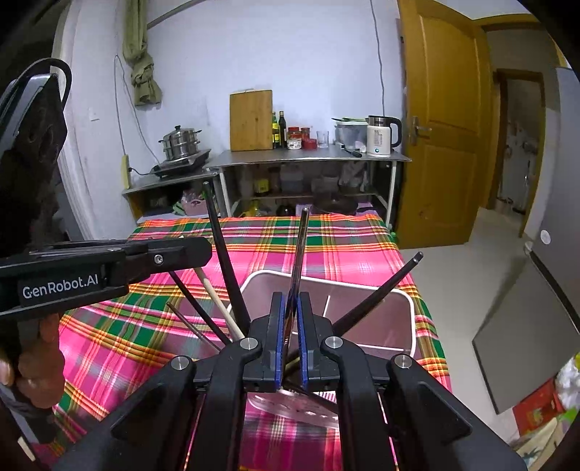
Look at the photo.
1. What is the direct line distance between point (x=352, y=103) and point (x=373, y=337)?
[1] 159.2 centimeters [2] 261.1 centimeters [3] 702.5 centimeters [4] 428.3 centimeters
[1]
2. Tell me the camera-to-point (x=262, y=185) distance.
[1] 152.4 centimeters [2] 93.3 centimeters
[1]
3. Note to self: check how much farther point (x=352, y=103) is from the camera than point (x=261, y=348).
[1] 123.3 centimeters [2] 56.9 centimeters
[1]
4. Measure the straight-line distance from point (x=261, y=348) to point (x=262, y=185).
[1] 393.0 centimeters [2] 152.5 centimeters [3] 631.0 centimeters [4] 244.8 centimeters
[2]
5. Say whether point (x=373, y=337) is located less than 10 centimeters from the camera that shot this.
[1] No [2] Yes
[1]
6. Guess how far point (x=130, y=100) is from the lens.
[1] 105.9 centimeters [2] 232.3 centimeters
[1]
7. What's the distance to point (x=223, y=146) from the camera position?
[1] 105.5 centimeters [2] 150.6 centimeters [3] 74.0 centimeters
[2]
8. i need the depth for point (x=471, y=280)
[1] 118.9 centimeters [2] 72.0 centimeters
[1]
